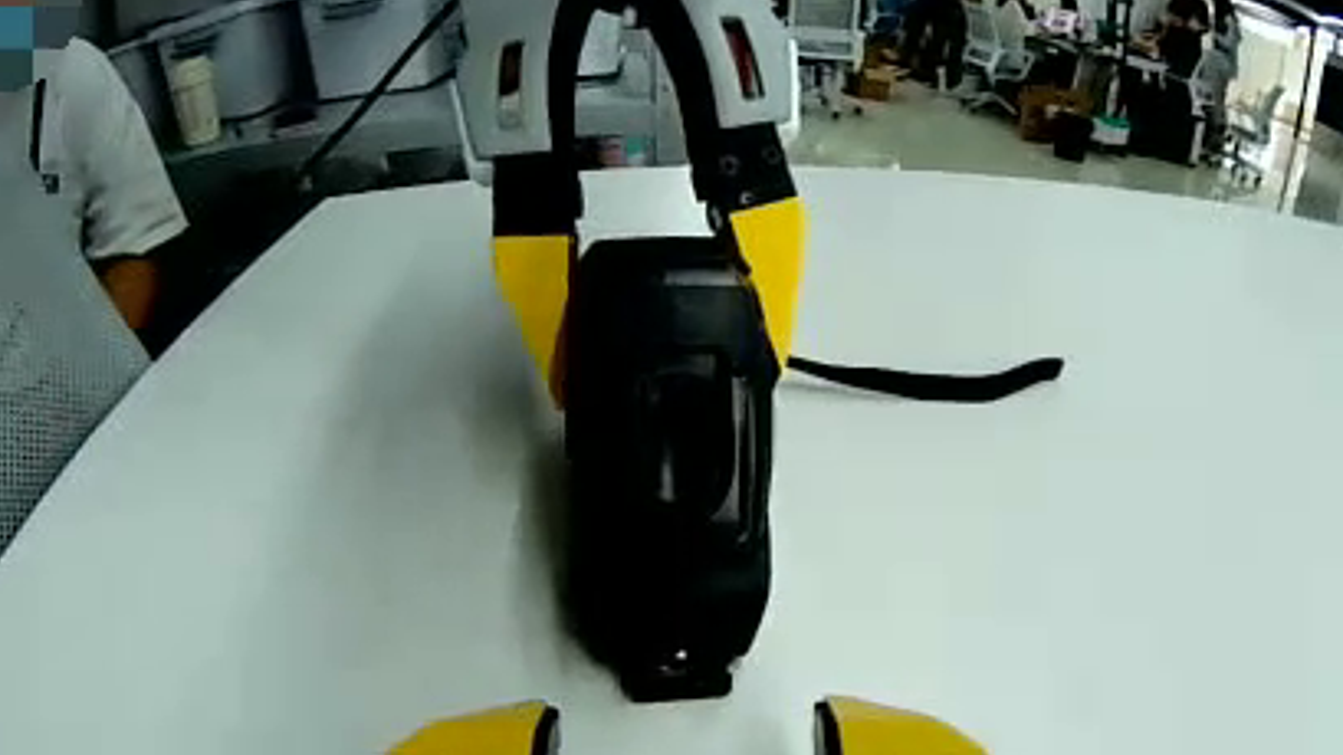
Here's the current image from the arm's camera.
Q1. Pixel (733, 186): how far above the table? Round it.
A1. It's 9 cm up.

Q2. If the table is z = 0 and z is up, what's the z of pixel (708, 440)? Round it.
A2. Its height is 6 cm.

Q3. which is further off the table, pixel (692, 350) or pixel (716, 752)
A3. Pixel (692, 350) is higher.

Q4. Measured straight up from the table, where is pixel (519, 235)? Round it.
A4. It's 8 cm up.

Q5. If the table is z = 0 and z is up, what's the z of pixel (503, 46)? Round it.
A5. Its height is 13 cm.

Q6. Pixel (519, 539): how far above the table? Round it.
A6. Its height is 0 cm.

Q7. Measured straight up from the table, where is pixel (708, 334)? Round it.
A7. Its height is 8 cm.

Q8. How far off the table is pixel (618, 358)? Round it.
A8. Its height is 7 cm.

